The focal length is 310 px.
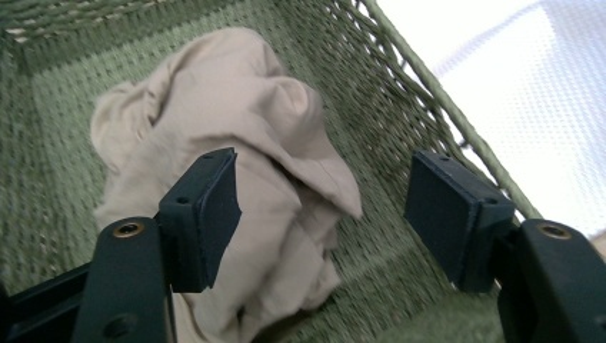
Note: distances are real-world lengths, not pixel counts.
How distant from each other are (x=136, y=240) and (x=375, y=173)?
0.707 ft

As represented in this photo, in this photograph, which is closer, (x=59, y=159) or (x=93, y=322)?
(x=93, y=322)

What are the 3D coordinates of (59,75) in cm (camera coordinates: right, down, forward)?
(-23.1, -9.2, 29.1)

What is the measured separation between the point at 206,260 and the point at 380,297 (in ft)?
0.606

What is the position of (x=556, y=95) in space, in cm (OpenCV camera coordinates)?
(24.1, -7.3, 29.3)

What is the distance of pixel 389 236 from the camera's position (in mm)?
243

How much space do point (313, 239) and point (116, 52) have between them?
26.7cm

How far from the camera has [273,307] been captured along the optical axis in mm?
196

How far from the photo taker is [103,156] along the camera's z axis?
242 mm

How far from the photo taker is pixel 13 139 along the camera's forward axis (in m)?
0.237

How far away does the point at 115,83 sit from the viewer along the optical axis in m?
0.289

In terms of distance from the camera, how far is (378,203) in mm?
252

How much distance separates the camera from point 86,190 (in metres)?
0.254

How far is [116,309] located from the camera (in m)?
0.051

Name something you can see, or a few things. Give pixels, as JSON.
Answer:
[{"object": "crumpled beige cloth garment", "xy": [262, 200]}]

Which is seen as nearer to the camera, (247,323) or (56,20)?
(247,323)

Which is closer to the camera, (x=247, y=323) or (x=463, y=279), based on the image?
(x=463, y=279)

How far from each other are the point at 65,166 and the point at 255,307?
205mm
